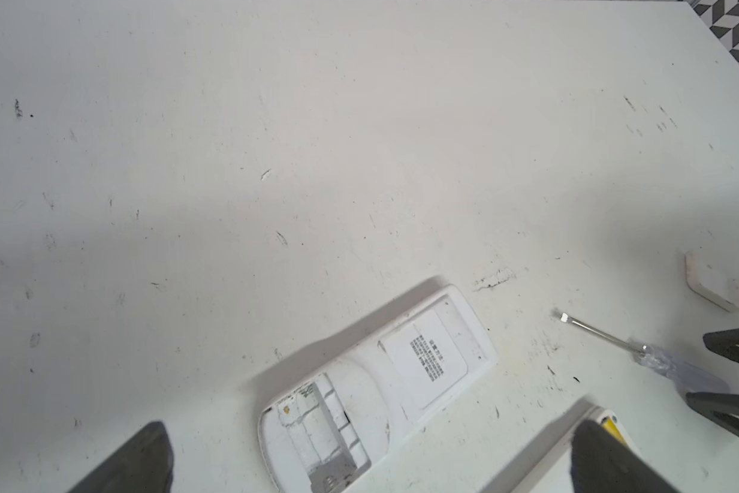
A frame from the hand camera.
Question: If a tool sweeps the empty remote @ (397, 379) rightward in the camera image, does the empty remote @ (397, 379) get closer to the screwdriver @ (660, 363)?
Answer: Yes

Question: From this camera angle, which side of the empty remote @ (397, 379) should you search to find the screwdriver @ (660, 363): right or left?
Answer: Right

